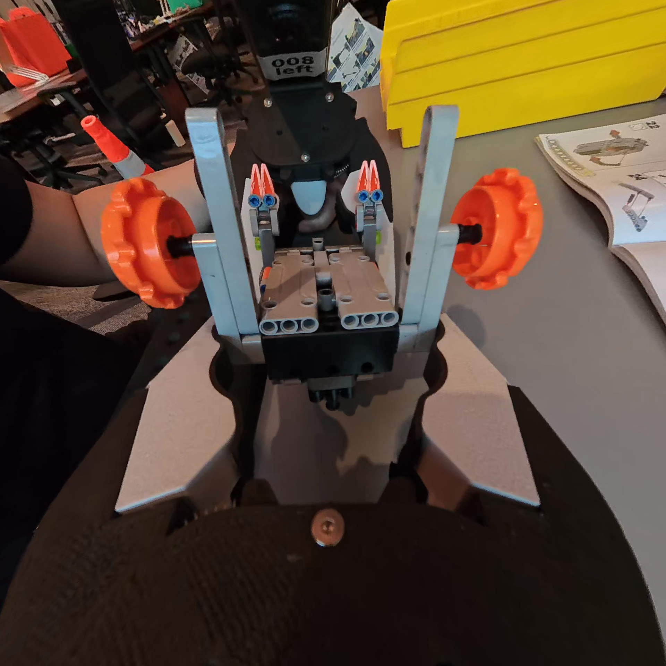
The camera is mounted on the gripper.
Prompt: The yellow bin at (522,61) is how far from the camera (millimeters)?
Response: 274 millimeters

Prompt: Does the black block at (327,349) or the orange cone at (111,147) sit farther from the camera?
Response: the orange cone

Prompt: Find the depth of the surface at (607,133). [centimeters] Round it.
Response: 28 centimeters

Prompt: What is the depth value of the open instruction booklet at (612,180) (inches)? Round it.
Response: 9 inches

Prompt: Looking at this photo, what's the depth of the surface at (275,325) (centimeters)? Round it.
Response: 10 centimeters

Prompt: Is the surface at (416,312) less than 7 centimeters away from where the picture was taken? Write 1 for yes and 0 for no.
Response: 0

